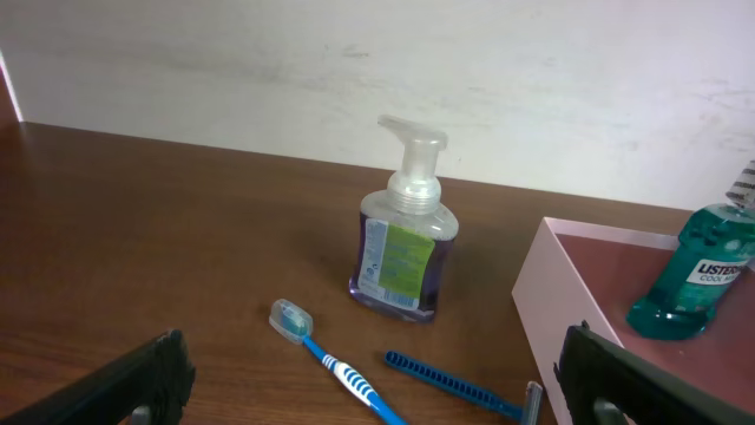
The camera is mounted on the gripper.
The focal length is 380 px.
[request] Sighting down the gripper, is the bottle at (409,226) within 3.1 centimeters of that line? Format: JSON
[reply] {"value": false}
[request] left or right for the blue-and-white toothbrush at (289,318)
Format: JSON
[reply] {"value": "left"}
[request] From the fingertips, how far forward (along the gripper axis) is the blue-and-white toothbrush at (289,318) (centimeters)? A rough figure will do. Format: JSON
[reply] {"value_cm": 16}
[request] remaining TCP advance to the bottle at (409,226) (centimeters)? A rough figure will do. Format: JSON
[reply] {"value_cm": 19}
